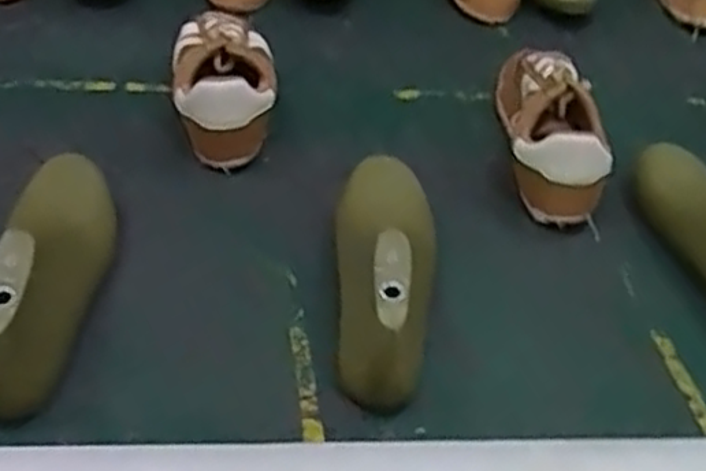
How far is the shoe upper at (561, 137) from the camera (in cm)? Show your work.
Opposite edges: (528, 48), (575, 225)
Actual size ≈ 16.3 cm
Size in pixels = sqrt((575 - 528)^2 + (225 - 48)^2) = 183 px
Focal length ≈ 900 px
Depth = focal length * actual size / size in pixels = 900 * 16.3 / 183 = 80.2 cm
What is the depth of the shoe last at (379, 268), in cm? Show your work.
Opposite edges: (381, 154), (388, 412)
Actual size ≈ 18.4 cm
Size in pixels = sqrt((388 - 381)^2 + (412 - 154)^2) = 258 px
Depth = focal length * actual size / size in pixels = 900 * 18.4 / 258 = 64.2 cm
